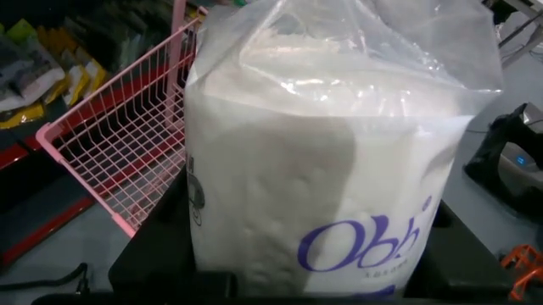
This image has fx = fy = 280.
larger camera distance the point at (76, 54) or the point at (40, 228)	The point at (40, 228).
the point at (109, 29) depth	86.0 centimeters.
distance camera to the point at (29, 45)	76.5 centimeters.
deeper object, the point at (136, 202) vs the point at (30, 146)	The point at (136, 202).
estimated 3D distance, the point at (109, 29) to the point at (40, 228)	77.4 centimeters.
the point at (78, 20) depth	85.2 centimeters.
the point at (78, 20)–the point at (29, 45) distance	15.9 centimeters.
